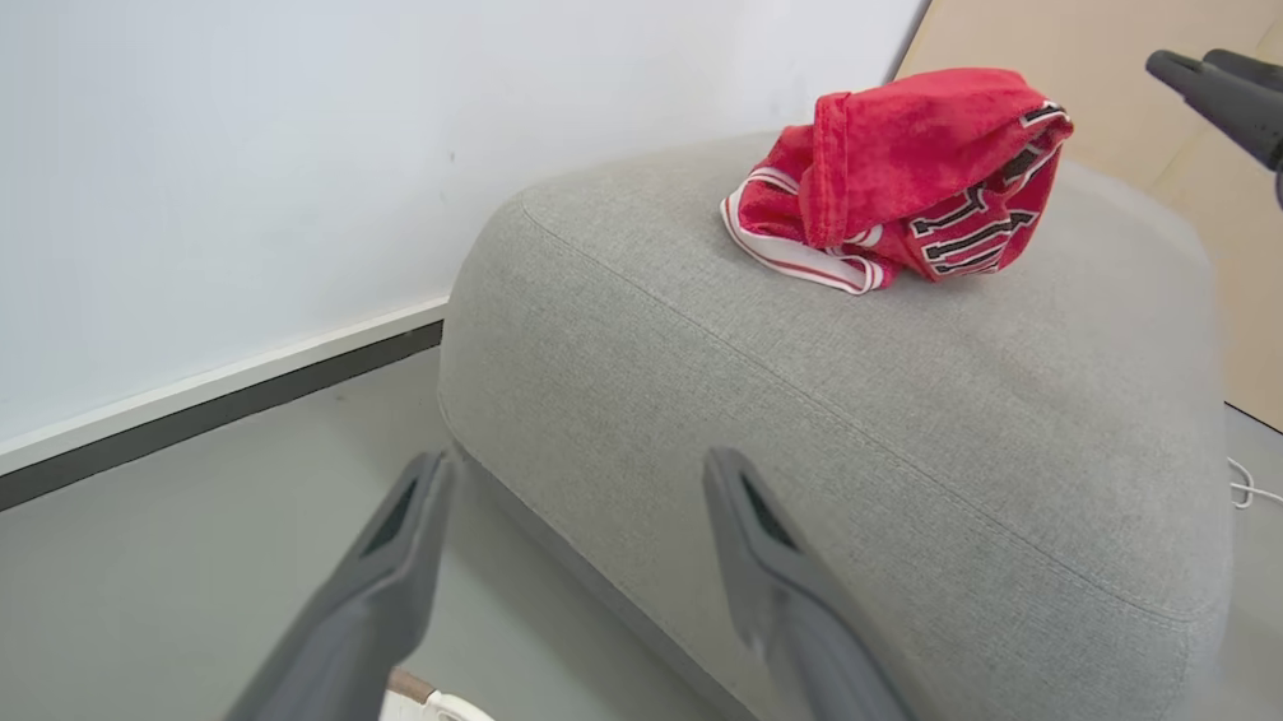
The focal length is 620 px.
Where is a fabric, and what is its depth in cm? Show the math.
Location: (895, 189)
Opposite edges: (882, 86), (914, 271)
Size in pixels = √((914 - 882)² + (271 - 86)²) = 188 px
Actual size ≈ 11.7 cm
Distance = focal length · actual size / size in pixels = 620 · 11.7 / 188 = 38.6 cm
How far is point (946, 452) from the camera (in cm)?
33.8
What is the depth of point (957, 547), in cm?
32.4
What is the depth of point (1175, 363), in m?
0.43
